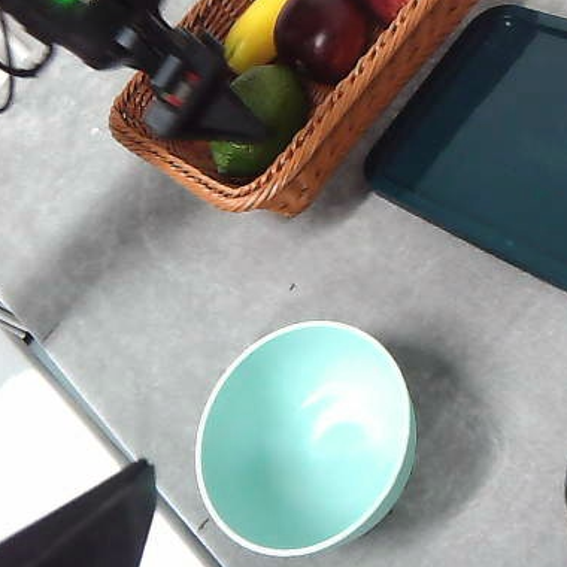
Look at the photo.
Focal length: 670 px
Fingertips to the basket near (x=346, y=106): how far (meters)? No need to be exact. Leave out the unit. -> 0.33
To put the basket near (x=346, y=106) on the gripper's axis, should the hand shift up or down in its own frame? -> up
